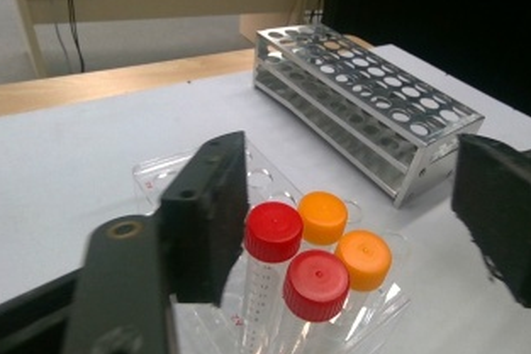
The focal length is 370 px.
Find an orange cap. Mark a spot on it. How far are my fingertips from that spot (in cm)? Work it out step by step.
Where the fingertips would meet: at (346, 160), depth ~ 11.2 cm
Orange cap: at (362, 251), depth ~ 13.5 cm
Forward = object depth - fingertip depth = 13.5 - 11.2 = 2.3 cm
Right of the fingertips ~ 0.8 cm
Down from the fingertips ~ 3.4 cm
Straight-line distance = sqrt(forward**2 + right**2 + down**2) = sqrt(2.3**2 + 0.8**2 + 3.4**2) = 4.2 cm
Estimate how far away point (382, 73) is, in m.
0.388
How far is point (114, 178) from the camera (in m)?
0.305
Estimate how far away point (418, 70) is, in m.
0.606
